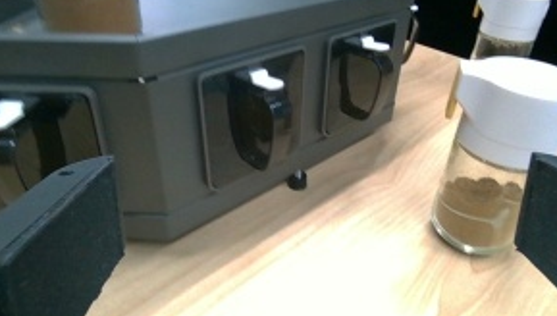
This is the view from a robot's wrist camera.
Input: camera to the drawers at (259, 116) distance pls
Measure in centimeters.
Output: About 26.0 centimeters
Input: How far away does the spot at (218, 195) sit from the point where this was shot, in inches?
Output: About 11.5 inches
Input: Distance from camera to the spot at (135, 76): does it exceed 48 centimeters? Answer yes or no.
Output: No
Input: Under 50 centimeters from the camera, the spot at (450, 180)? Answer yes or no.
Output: Yes
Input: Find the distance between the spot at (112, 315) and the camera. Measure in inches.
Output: About 9.5 inches
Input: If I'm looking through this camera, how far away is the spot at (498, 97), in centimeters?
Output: About 23.0 centimeters
